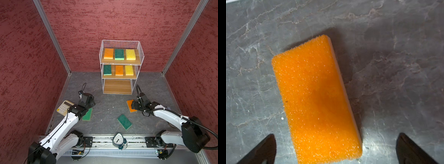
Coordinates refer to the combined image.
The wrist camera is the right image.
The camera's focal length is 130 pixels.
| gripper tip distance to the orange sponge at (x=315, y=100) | 4.3 centimeters |
